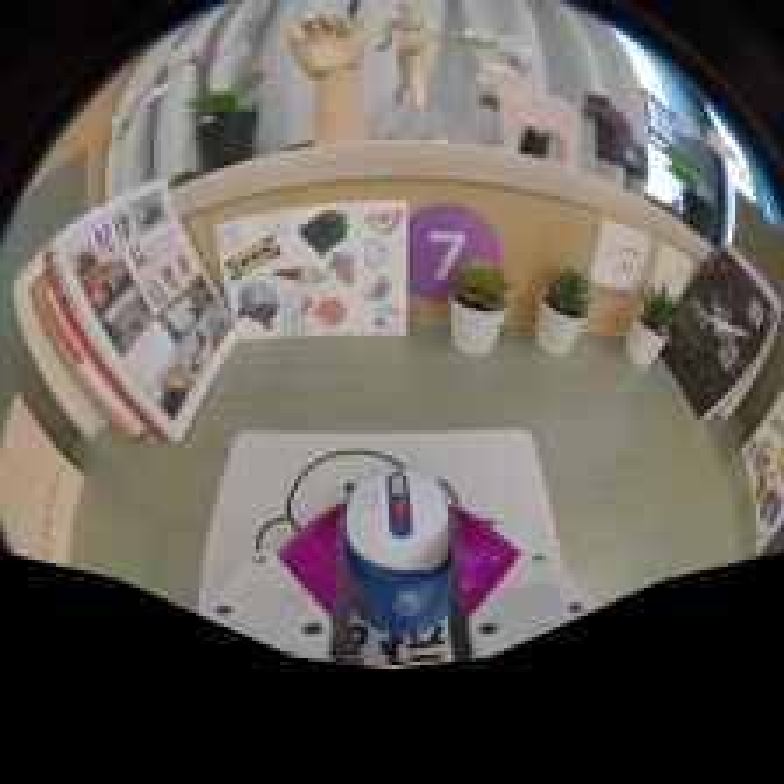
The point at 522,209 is 147mm above the table.
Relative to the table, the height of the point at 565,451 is 0mm.
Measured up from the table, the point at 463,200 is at 149mm.
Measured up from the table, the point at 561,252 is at 106mm.
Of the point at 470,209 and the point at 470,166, the point at 470,166 is higher.
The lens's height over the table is 207mm.
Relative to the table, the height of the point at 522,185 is 175mm.
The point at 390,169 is 180mm above the table.
